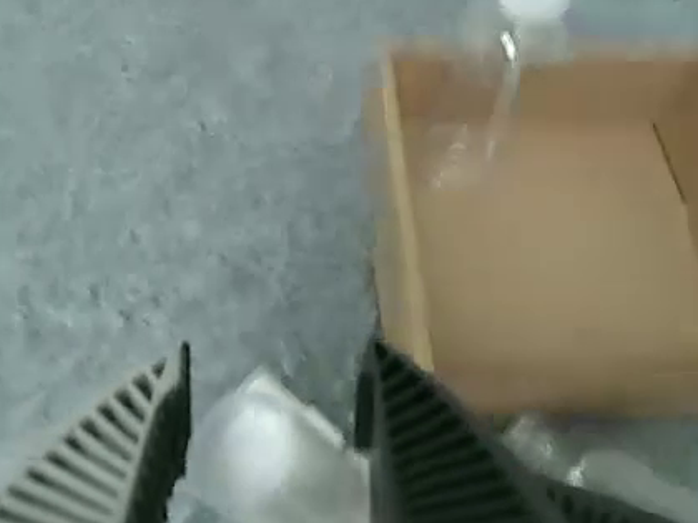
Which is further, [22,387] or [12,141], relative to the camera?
[12,141]

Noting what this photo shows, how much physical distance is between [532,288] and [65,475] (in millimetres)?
265

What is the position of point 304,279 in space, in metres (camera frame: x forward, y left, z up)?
(0.320, 0.019, -0.008)

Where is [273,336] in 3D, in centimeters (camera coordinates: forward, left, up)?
(30.6, 3.1, -3.1)

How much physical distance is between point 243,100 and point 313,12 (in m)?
0.072

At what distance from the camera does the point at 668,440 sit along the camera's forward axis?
0.998 feet

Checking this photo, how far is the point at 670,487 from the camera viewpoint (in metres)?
0.295

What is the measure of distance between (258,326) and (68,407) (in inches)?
3.17

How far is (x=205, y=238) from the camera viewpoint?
0.325 meters

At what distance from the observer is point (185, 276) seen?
31.5 centimetres

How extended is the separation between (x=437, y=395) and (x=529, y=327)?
0.219 m

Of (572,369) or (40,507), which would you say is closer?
(40,507)

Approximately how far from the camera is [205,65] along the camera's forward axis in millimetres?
375

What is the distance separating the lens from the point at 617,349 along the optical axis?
12.63 inches

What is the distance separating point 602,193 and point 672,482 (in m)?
0.130

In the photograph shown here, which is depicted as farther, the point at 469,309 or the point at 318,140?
the point at 318,140

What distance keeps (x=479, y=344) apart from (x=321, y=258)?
0.075 meters

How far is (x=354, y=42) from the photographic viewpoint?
0.393 metres

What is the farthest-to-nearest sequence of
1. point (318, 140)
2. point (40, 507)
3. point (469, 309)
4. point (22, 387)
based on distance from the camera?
point (318, 140) > point (469, 309) > point (22, 387) > point (40, 507)

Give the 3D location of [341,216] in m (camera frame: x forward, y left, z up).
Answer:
(0.338, 0.003, 0.020)

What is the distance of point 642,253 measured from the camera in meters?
0.345

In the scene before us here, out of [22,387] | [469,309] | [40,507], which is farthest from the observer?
[469,309]

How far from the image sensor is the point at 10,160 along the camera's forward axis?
1.098 feet
